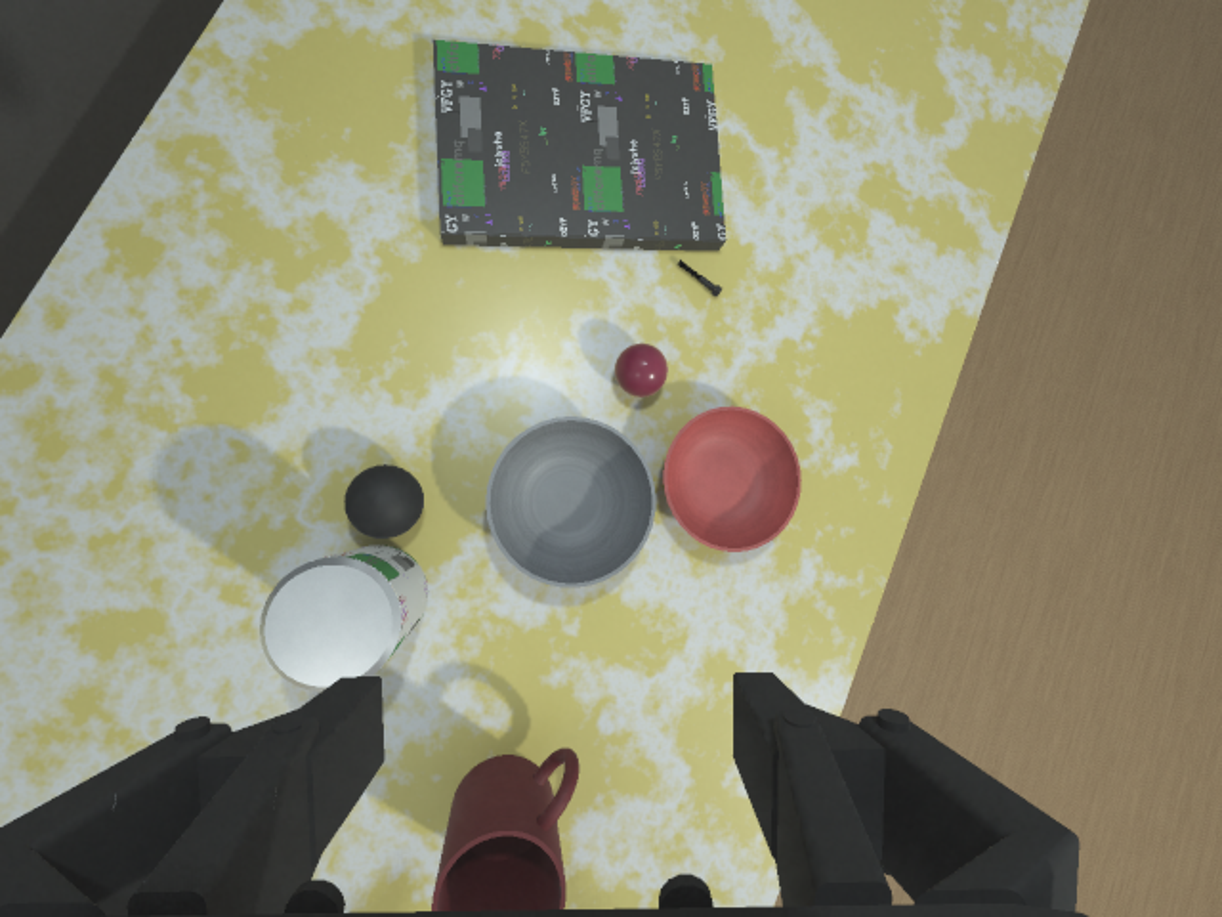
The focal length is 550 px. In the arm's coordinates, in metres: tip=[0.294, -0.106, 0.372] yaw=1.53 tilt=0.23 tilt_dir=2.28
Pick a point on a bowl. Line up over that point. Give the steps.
Bowl: at (569, 501)
Going straight down, the gripper lands at: (525, 565)
Gap right in the image: about 0.036 m
Gap up in the image: about 0.047 m
Image right, in the arm's axes = (cos(yaw), sin(yaw)) = (cos(1.53), sin(1.53)) = (0.041, 0.999)
Image up, in the arm's axes = (-sin(yaw), cos(yaw)) = (-0.999, 0.041)
Move = gap right * image right + gap up * image up = 0.036 * (0.041, 0.999) + 0.047 * (-0.999, 0.041) = (-0.045, 0.038) m
Target = tip + move = (0.294, -0.106) + (-0.045, 0.038) = (0.249, -0.068) m
Length of the move = sqrt((-0.045)^2 + 0.038^2) = 0.059 m
Already lined up (within 0.02 m)? 0.059 >= 0.02, so no
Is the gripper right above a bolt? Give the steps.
Bolt: at (701, 279)
Going straight down, the gripper lands at: (525, 565)
Gap right in the image: about 0.149 m
Gap up in the image: about 0.236 m
Image right, in the arm's axes = (cos(yaw), sin(yaw)) = (cos(1.53), sin(1.53)) = (0.041, 0.999)
Image up, in the arm's axes = (-sin(yaw), cos(yaw)) = (-0.999, 0.041)
Move = gap right * image right + gap up * image up = 0.149 * (0.041, 0.999) + 0.236 * (-0.999, 0.041) = (-0.230, 0.159) m
Target = tip + move = (0.294, -0.106) + (-0.230, 0.159) = (0.064, 0.053) m
Length of the move = sqrt((-0.230)^2 + 0.159^2) = 0.280 m
Lined up (within 0.02 m)? 0.280 >= 0.02, so no
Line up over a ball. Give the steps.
Ball: at (384, 501)
Going straight down, the gripper lands at: (525, 565)
Gap right in the image: about -0.094 m
Gap up in the image: about 0.047 m
Image right, in the arm's axes = (cos(yaw), sin(yaw)) = (cos(1.53), sin(1.53)) = (0.041, 0.999)
Image up, in the arm's axes = (-sin(yaw), cos(yaw)) = (-0.999, 0.041)
Move = gap right * image right + gap up * image up = -0.094 * (0.041, 0.999) + 0.047 * (-0.999, 0.041) = (-0.051, -0.092) m
Target = tip + move = (0.294, -0.106) + (-0.051, -0.092) = (0.243, -0.198) m
Length of the move = sqrt((-0.051)^2 + (-0.092)^2) = 0.105 m
Already lined up (within 0.02 m)? 0.105 >= 0.02, so no
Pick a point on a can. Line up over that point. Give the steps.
Can: at (342, 616)
Going straight down, the gripper lands at: (525, 565)
Gap right in the image: about -0.102 m
Gap up in the image: about -0.017 m
Image right, in the arm's axes = (cos(yaw), sin(yaw)) = (cos(1.53), sin(1.53)) = (0.041, 0.999)
Image up, in the arm's axes = (-sin(yaw), cos(yaw)) = (-0.999, 0.041)
Move = gap right * image right + gap up * image up = -0.102 * (0.041, 0.999) + (-0.017) * (-0.999, 0.041) = (0.013, -0.103) m
Target = tip + move = (0.294, -0.106) + (0.013, -0.103) = (0.307, -0.209) m
Length of the move = sqrt(0.013^2 + (-0.103)^2) = 0.104 m
Already lined up (within 0.02 m)? 0.104 >= 0.02, so no
